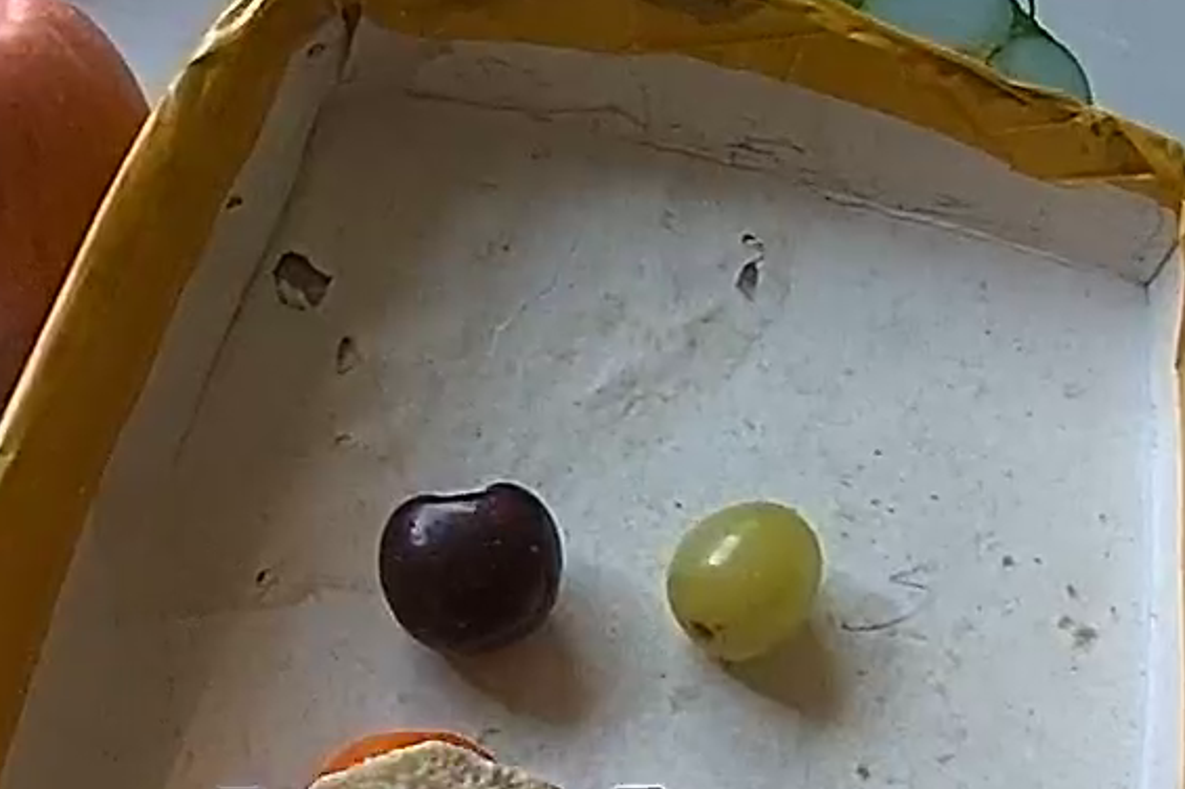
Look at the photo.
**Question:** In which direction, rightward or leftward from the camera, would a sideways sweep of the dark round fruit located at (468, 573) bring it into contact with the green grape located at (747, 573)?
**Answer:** rightward

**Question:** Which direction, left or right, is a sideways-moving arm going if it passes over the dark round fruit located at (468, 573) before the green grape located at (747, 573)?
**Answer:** right

